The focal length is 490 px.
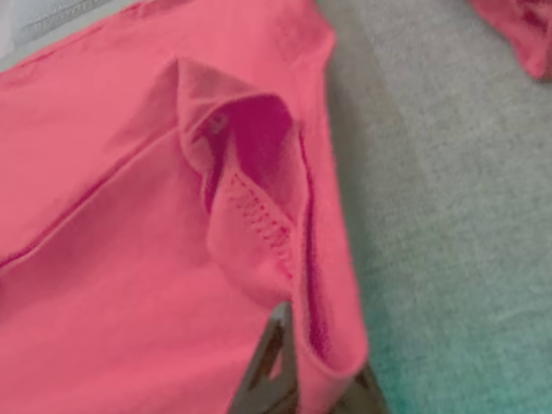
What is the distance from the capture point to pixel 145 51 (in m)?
0.222

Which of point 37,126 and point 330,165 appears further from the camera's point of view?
point 37,126

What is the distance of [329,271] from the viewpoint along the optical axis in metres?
0.094

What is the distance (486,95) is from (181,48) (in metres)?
0.125

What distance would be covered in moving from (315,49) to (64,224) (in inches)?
3.53

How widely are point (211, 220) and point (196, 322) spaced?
2.5 cm

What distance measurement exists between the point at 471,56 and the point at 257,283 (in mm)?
99

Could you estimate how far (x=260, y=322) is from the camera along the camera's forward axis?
0.356ft

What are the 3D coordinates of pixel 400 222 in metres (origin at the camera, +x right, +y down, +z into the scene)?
(0.031, 0.004, 0.122)

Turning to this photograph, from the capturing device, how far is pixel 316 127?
12.4 cm

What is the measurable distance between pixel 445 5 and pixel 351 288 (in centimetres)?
12.5

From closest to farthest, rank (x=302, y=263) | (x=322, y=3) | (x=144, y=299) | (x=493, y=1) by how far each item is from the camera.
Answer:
(x=302, y=263)
(x=144, y=299)
(x=493, y=1)
(x=322, y=3)

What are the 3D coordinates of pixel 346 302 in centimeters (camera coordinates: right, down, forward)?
(1.3, 1.8, 8.8)

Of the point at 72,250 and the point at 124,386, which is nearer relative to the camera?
the point at 124,386

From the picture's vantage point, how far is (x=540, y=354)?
9.2 cm

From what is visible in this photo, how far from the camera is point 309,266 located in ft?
0.332

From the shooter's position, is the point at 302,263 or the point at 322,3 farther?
the point at 322,3

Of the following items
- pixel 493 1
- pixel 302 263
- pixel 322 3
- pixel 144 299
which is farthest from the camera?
pixel 322 3

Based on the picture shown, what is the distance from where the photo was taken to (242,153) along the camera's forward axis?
0.415 feet

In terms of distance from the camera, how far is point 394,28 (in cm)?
17.6

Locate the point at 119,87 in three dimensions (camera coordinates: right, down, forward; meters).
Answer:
(-0.063, -0.048, 0.210)

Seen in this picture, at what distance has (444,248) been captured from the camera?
113 millimetres

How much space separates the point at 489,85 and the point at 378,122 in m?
0.032
